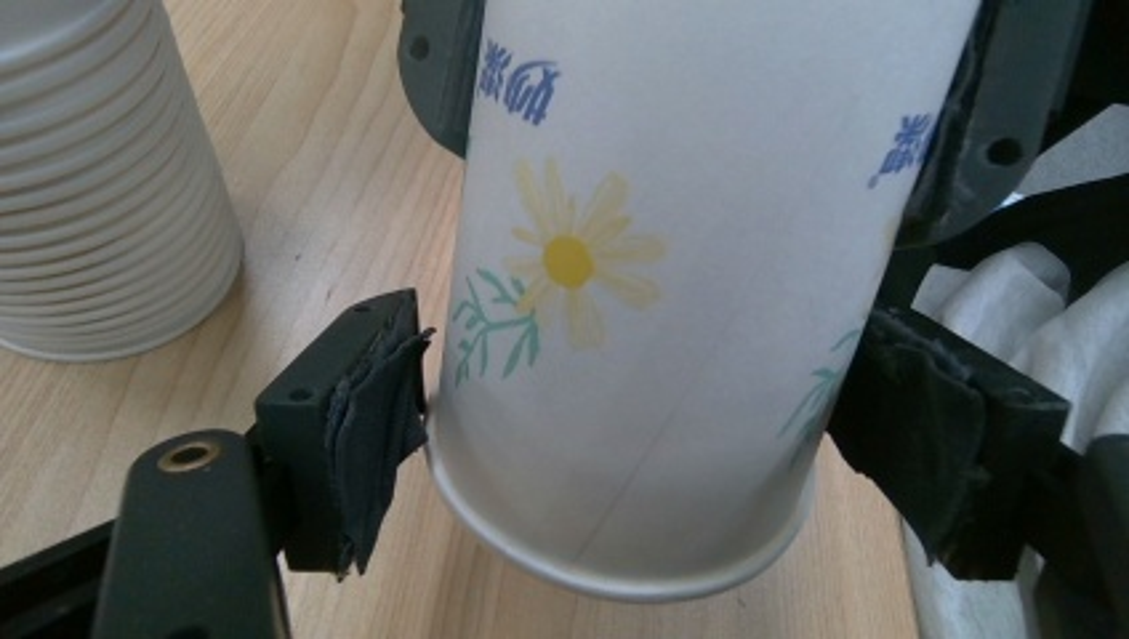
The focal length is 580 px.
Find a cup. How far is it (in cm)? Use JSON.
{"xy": [696, 153], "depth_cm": 5.5}
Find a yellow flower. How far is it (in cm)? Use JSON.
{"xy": [587, 246], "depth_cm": 5.8}
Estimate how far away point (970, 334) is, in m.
0.242
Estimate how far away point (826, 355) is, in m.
0.064
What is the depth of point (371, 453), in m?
0.078
